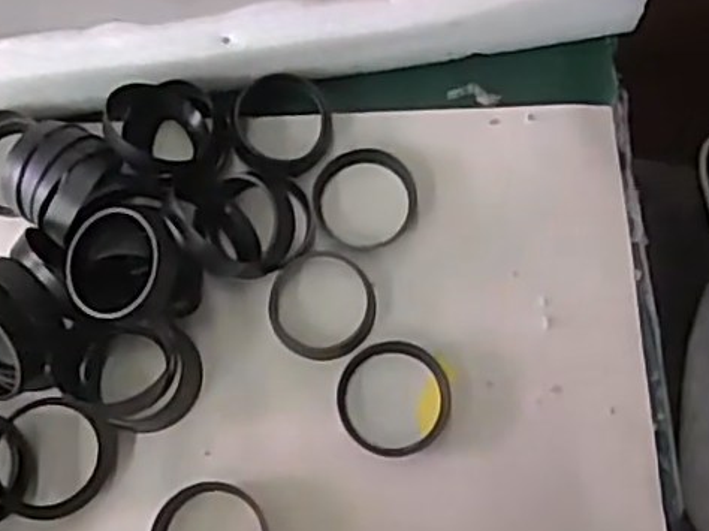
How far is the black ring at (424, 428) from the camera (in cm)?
34.5
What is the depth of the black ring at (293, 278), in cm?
35.7
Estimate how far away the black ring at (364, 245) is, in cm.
37.1
